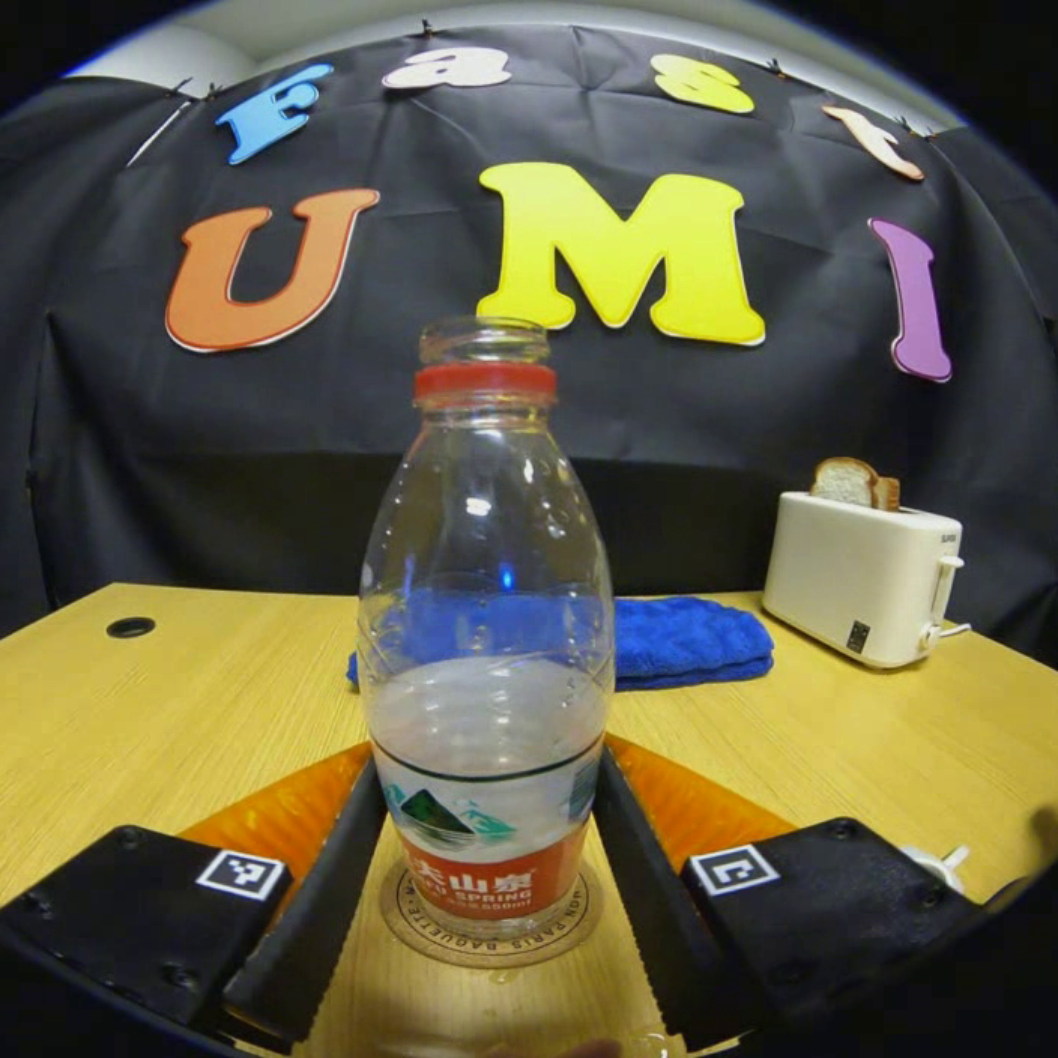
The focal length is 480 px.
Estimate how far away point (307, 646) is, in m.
0.379
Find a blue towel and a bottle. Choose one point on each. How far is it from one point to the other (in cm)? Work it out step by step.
Blue towel: pixel (689, 640), depth: about 33.5 cm
Bottle: pixel (481, 580), depth: about 9.2 cm
Offset in the image plane: about 16.3 cm
Depth offset = 33.5 - 9.2 = 24.3 cm
Total distance = sqrt(offset in the image plane^2 + depth offset^2) = sqrt(16.3^2 + 24.3^2) = 29.3 cm
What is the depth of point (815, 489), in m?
0.445
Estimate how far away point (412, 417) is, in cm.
46.1
